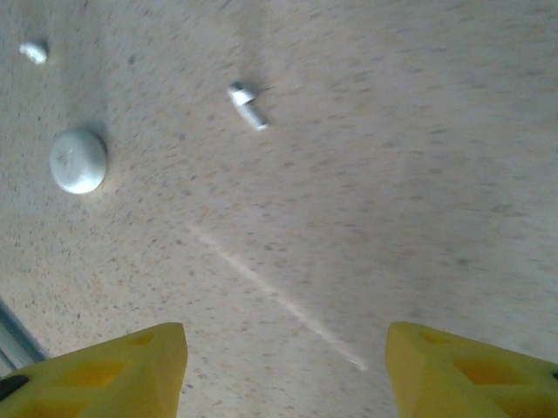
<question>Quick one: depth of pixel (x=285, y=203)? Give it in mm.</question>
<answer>Its depth is about 210 millimeters.</answer>
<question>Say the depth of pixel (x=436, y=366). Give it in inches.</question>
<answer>2.6 inches, roughly.</answer>
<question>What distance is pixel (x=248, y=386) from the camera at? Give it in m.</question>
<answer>Around 0.236 meters.</answer>
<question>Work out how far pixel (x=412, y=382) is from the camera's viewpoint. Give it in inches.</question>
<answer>Looks like 3.0 inches.</answer>
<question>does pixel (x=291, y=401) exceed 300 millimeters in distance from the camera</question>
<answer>no</answer>
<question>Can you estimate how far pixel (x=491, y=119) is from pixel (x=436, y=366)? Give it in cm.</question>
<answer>About 14.2 centimeters, straight-line.</answer>
